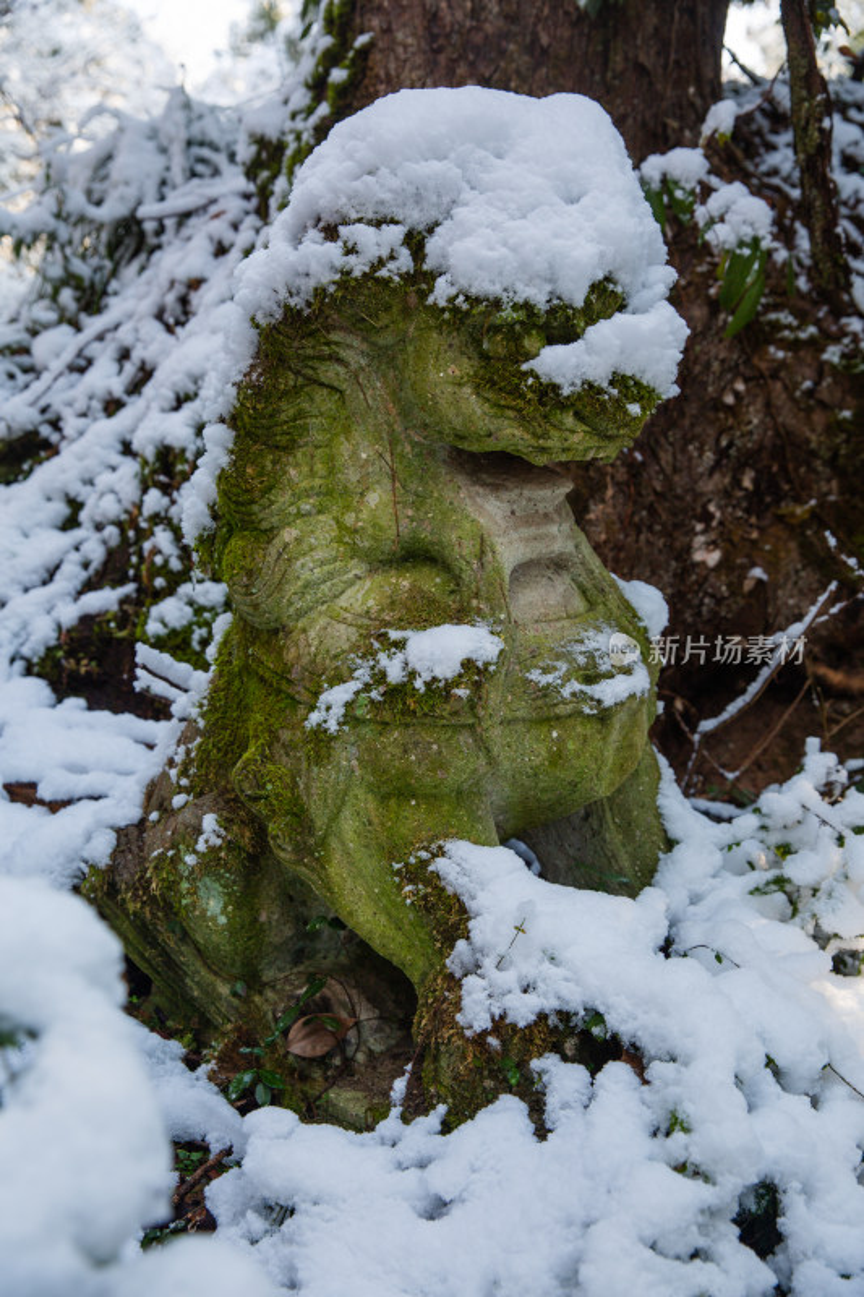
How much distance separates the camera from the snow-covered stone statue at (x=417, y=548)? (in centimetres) 85.1 cm.
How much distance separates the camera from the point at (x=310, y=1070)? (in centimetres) 88.6 cm.
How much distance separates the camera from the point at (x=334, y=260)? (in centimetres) 78.3 cm.
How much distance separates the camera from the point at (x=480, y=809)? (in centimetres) 83.7 cm.
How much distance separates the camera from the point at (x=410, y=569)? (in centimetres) 85.6 cm.
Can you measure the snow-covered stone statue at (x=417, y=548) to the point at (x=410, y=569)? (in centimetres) 1.7 cm.
